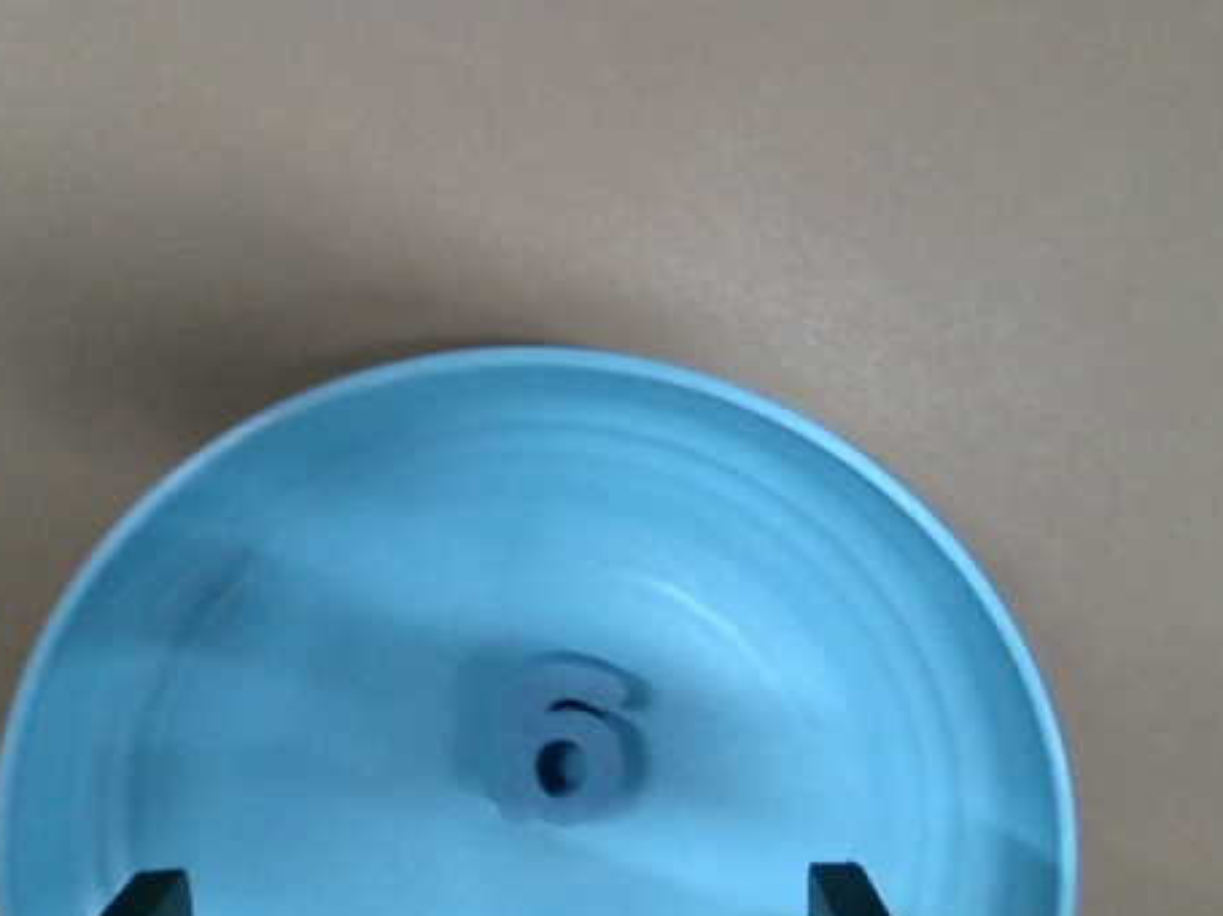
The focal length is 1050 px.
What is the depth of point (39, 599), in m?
0.206
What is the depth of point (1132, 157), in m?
0.193
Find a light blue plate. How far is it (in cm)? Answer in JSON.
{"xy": [270, 704], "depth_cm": 20.3}
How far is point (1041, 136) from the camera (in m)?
0.192
